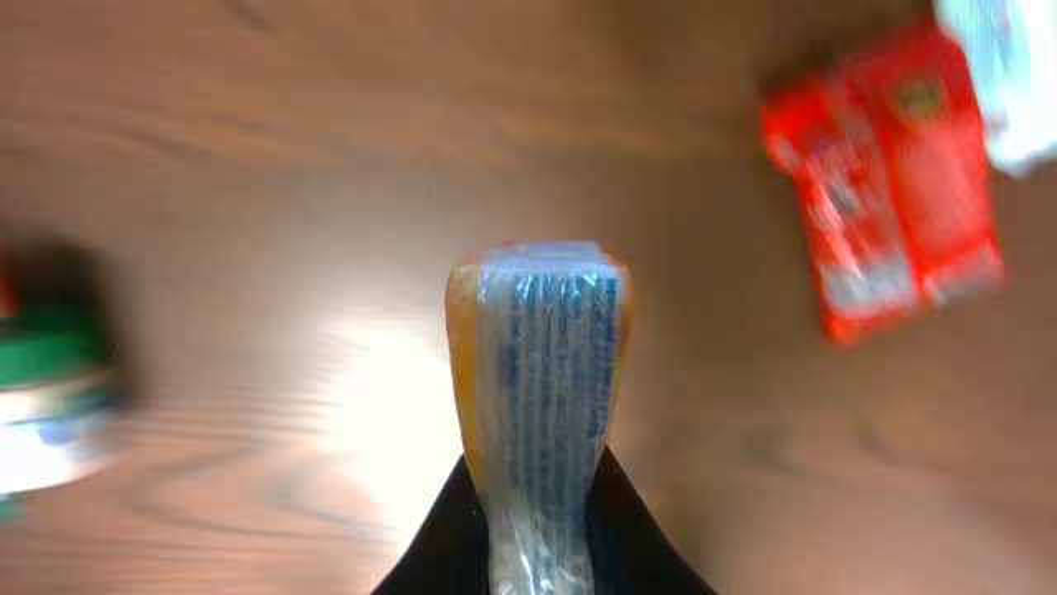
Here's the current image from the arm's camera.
the red packet at pixel 876,129 size along longest axis:
0.149 m
the red packet at pixel 876,129 / the green lid at pixel 53,341 distance:
0.438 m
the green lid at pixel 53,341 depth value:
0.271 m
